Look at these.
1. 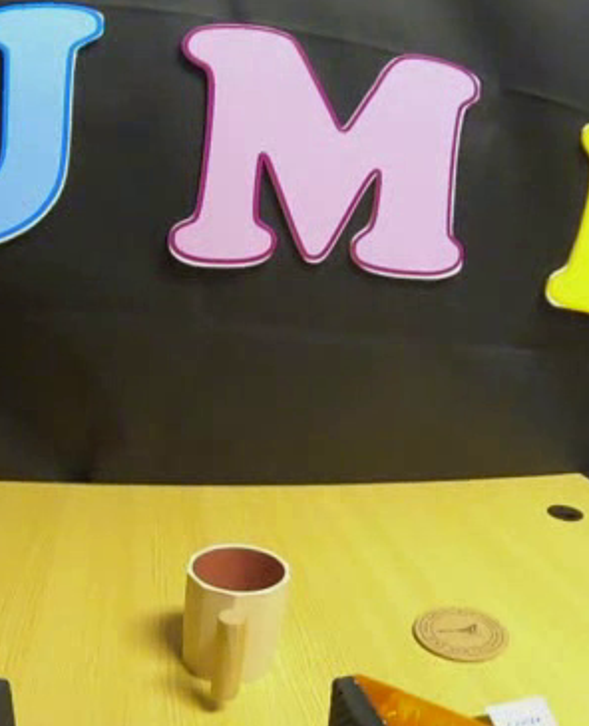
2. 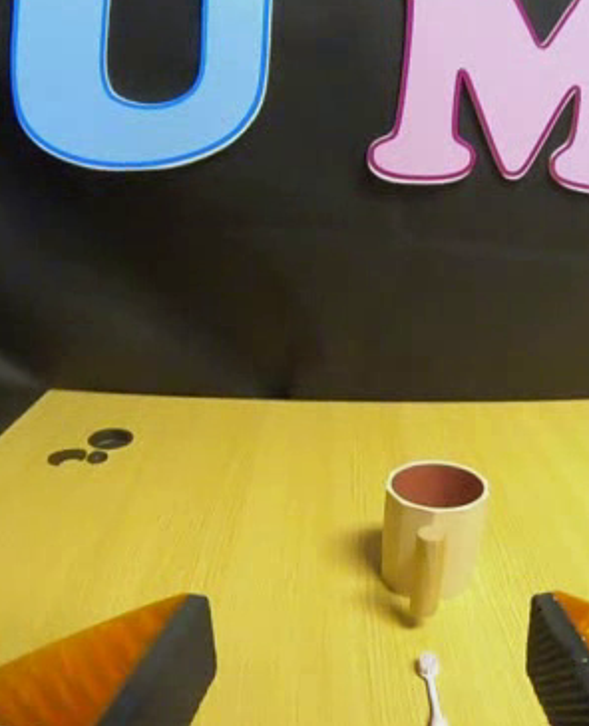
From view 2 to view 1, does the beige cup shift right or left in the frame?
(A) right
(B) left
B
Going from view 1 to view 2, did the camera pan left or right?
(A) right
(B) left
B
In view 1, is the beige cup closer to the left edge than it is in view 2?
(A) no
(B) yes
B
